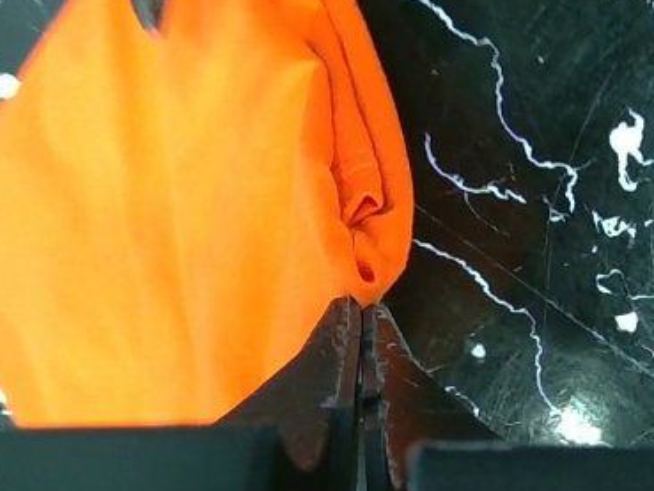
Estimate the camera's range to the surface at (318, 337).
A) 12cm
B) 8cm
A) 12cm
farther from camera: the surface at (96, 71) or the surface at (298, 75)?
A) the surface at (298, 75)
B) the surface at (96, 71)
B) the surface at (96, 71)
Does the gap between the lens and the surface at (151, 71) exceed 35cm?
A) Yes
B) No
B) No
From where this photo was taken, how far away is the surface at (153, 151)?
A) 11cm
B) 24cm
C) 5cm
B) 24cm
